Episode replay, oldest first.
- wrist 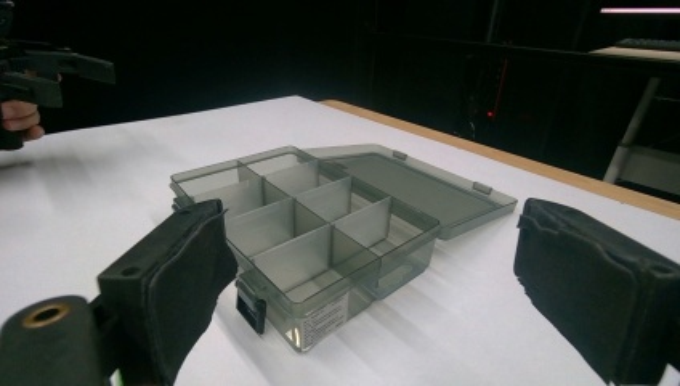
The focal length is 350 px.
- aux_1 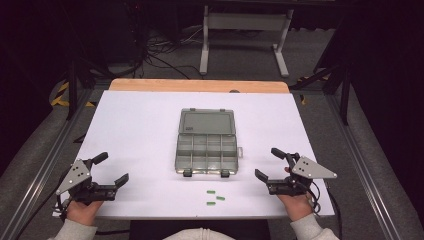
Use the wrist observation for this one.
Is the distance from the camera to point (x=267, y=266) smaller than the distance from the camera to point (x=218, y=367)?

No

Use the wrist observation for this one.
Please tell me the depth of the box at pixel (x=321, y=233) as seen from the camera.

24.3 cm

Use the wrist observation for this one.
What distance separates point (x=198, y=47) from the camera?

74.0 cm

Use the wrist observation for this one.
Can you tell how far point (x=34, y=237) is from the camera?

28.9 cm

